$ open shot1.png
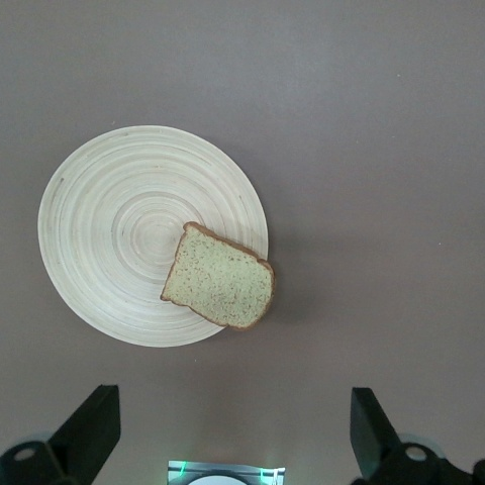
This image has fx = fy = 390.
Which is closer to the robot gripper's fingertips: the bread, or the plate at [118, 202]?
bread
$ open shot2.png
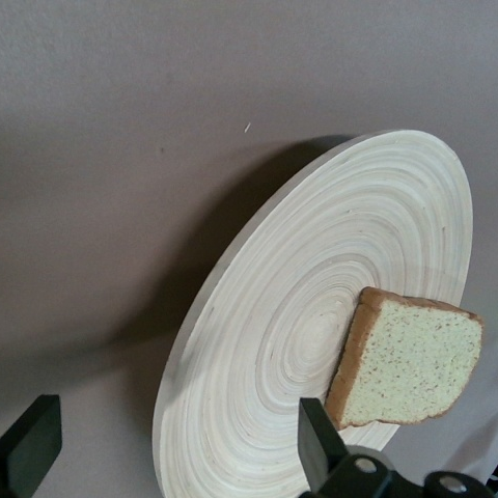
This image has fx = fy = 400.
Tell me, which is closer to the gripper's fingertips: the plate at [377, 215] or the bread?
plate
